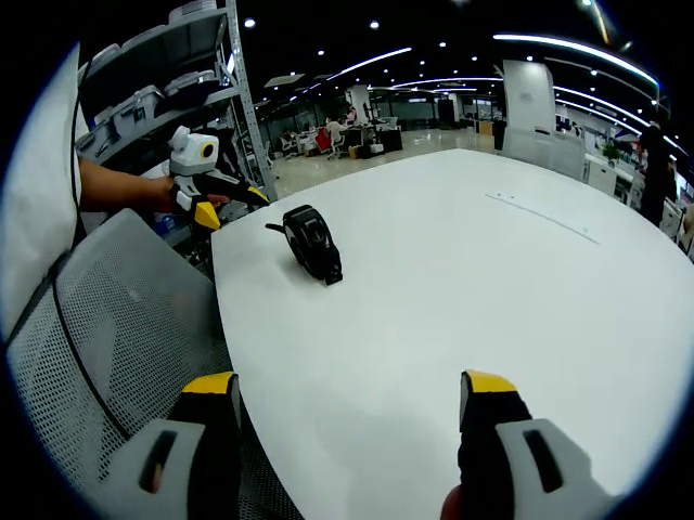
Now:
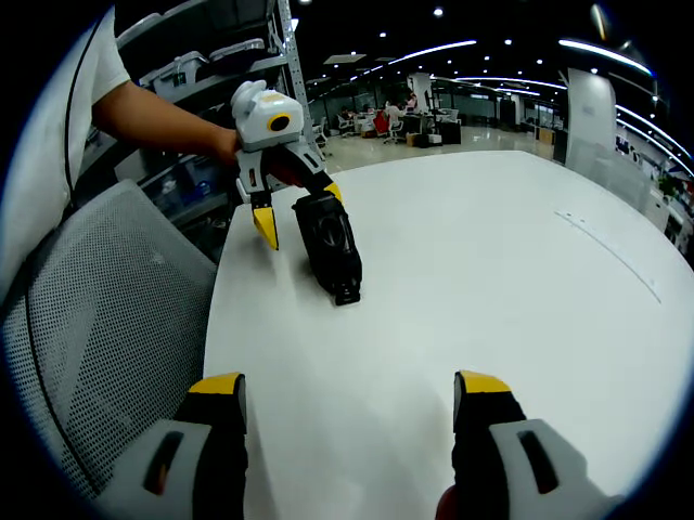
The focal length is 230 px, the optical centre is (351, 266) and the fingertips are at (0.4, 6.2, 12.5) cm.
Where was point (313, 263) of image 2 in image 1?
[304, 258]
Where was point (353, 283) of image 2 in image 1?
[336, 267]
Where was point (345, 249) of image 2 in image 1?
[326, 244]
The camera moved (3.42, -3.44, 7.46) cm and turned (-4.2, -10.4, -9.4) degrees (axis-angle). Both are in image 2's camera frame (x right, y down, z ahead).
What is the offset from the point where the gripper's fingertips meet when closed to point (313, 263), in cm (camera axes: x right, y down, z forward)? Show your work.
Same point in image 1: (304, 258)
Lens distortion: small
With the camera's turn undone = (304, 258) rotated by (4.2, 10.4, 9.4) degrees = (349, 237)
Disparity in x = 349 - 313 = 36 px
Pixels from centre = 349 - 351 = -2 px
Depth = (focal length × move right - pixels from centre × move ahead) / disparity = (230 × 3.42 - (-2) × 7.46) / 36 = (786.6 - (-14.92)) / 36 = 801.52 / 36 = 22.3 cm
Right of the camera = (x - centre x) × depth / focal length = (313 - 351) × 22.3 / 230 = -3.7 cm
Down from the camera = (y - centre y) × depth / focal length = (263 - 266) × 22.3 / 230 = -0.3 cm
From the fingertips = (right, down, depth) - fingertips = (-3.7, -0.3, 22.3) - (0.4, 6.2, 12.5) = (-4.1, -6.5, 9.8) cm
Between the fingers? no
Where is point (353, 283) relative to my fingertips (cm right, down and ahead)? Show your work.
Same point in image 1: (336, 267)
Lens distortion: small
With the camera's turn undone = (336, 267) rotated by (4.2, 10.4, 9.4) degrees = (379, 251)
Disparity in y = 251 - 283 = -32 px
Pixels from centre = 251 - 266 = -15 px
Depth = (focal length × move down - pixels from centre × move ahead) / disparity = (230 × (-3.44) - (-15) × 7.46) / (-32) = (-791.2 - (-111.9)) / (-32) = -679.3 / (-32) = 21.2 cm
Right of the camera = (x - centre x) × depth / focal length = (353 - 351) × 21.2 / 230 = 0.2 cm
Down from the camera = (y - centre y) × depth / focal length = (283 - 266) × 21.2 / 230 = 1.6 cm
From the fingertips = (right, down, depth) - fingertips = (0.2, 1.6, 21.2) - (0.4, 6.2, 12.5) = (-0.2, -4.6, 8.7) cm
Between the fingers? no
